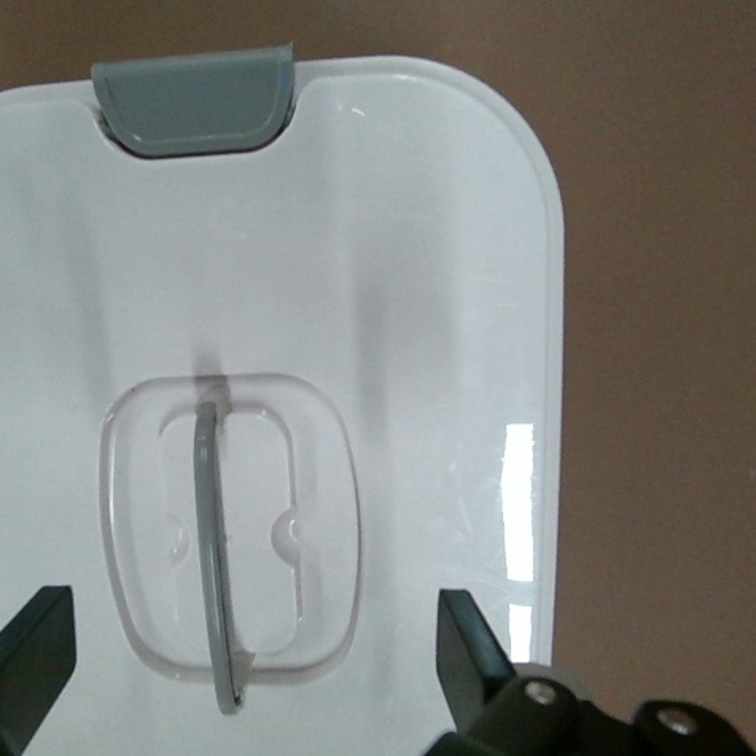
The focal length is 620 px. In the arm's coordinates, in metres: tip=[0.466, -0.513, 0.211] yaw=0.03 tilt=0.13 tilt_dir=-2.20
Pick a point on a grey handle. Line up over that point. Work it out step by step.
Grey handle: pixel (210, 543)
Going straight down, the gripper lands at: (281, 523)
Offset right in the picture ~ -0.024 m
Offset up in the picture ~ -0.001 m
Picture right, in the arm's axes = (cos(yaw), sin(yaw)) = (cos(0.03), sin(0.03)) = (1.000, 0.030)
Picture up, in the arm's axes = (-sin(yaw), cos(yaw)) = (-0.030, 1.000)
Move = offset right * picture right + offset up * picture up = -0.024 * (1.000, 0.030) + (-0.001) * (-0.030, 1.000) = (-0.024, -0.002) m
Goal = tip + move = (0.466, -0.513) + (-0.024, -0.002) = (0.442, -0.515) m
Length of the move = sqrt((-0.024)**2 + (-0.002)**2) = 0.024 m
Already lined up (within 0.02 m)? 0.024 >= 0.02, so no
